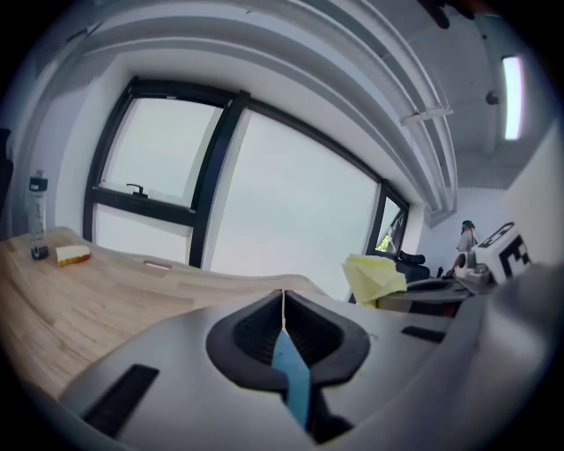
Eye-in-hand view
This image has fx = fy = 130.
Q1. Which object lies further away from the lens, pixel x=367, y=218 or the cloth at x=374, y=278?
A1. It's pixel x=367, y=218.

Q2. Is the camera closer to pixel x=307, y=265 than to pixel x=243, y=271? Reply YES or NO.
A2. NO.

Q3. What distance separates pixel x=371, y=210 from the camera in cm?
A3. Close to 138.6 centimeters.

